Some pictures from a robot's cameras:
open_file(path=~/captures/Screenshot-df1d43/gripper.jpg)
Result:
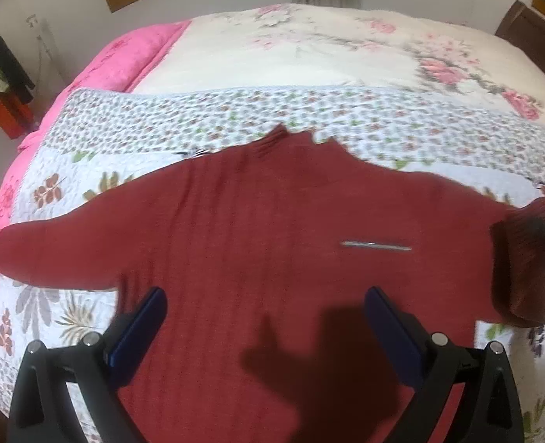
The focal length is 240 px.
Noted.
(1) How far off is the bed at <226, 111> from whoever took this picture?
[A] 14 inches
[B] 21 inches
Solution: A
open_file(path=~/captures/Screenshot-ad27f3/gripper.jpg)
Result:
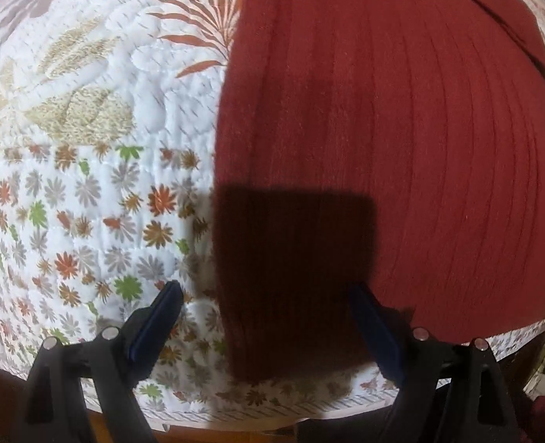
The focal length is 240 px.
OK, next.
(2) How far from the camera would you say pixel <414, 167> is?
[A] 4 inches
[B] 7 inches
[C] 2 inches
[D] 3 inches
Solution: A
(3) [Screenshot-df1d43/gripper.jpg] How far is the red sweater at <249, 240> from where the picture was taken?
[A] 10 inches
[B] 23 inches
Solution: A
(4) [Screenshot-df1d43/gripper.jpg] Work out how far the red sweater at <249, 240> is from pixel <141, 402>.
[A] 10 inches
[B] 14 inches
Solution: A
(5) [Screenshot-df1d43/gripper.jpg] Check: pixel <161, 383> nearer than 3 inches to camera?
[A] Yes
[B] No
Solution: B
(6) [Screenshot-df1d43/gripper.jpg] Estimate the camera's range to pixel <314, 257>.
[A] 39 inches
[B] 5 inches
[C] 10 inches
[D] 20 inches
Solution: C
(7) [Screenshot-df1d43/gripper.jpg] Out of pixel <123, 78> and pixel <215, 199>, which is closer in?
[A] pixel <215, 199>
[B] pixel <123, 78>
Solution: A
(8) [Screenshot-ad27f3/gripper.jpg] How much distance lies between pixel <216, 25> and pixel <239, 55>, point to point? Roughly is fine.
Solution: 1 inch
